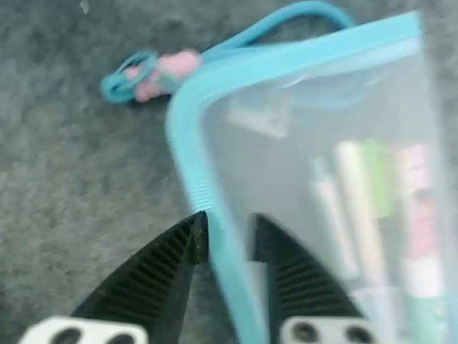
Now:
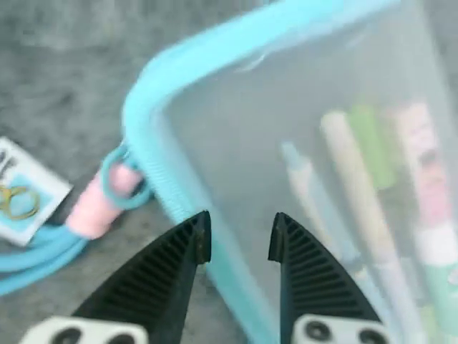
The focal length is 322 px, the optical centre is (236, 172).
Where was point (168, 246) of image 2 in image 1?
on the gripper
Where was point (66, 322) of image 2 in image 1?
on the gripper
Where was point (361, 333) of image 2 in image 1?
on the gripper
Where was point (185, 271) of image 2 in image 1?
on the gripper
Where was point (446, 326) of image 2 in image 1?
out of view
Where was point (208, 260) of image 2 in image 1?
on the gripper
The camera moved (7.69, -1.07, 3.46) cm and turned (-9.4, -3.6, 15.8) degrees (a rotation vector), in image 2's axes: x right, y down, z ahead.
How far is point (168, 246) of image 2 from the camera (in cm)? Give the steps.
In image 1: it moves with the camera, so can't triangulate
Estimated depth ≈ 10.4 cm
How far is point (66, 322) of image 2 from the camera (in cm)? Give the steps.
In image 1: it moves with the camera, so can't triangulate
Estimated depth ≈ 7.3 cm
